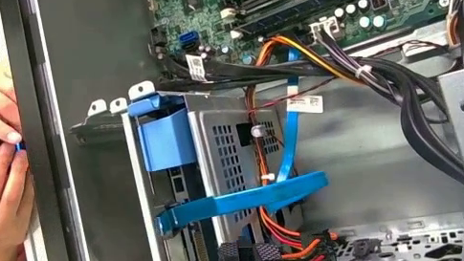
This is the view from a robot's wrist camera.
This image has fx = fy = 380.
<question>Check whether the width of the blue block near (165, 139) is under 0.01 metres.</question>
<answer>no</answer>
